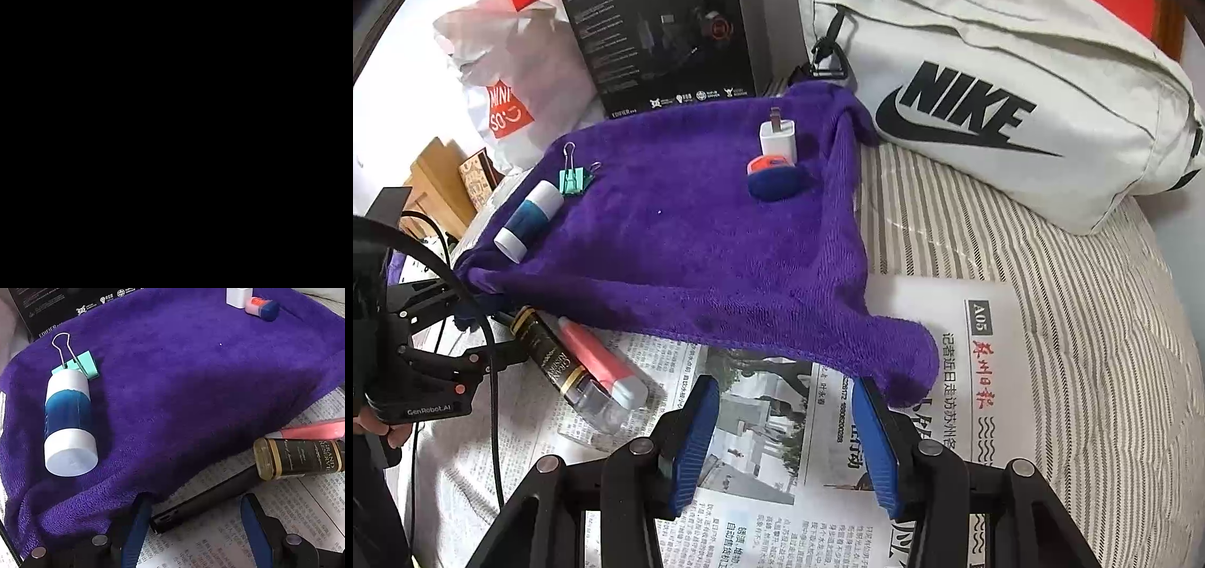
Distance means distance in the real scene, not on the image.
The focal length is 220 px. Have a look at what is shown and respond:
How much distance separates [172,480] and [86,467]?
58mm

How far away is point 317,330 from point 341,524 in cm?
20.8

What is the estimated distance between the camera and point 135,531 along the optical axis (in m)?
0.087

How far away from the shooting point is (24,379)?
7.07 inches

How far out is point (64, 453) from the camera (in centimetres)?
11.5

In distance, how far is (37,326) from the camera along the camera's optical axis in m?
0.237

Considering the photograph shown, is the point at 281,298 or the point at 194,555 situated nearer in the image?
the point at 194,555

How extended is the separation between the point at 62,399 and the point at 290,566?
15.6 centimetres

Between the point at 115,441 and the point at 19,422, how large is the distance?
0.285ft

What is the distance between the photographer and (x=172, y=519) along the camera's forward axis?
10.5cm

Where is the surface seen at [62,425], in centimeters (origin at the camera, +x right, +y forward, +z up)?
(-6.8, 12.0, 0.2)

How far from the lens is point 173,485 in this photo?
0.119m

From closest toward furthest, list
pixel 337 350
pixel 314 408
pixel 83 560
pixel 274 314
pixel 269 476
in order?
pixel 83 560 < pixel 269 476 < pixel 314 408 < pixel 337 350 < pixel 274 314

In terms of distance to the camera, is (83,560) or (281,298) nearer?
(83,560)

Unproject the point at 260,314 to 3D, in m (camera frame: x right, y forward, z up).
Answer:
(0.093, 0.200, 0.128)

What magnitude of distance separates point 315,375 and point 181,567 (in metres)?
0.147

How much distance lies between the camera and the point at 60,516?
0.091 m

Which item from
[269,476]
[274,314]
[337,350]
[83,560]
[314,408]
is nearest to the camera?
[83,560]

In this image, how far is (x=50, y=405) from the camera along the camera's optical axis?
133 mm

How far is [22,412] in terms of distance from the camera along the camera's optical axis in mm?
153

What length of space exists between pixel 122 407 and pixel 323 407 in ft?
0.530

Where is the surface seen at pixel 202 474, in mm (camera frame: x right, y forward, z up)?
(18, 130, -29)

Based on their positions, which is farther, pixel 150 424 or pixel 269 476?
pixel 150 424
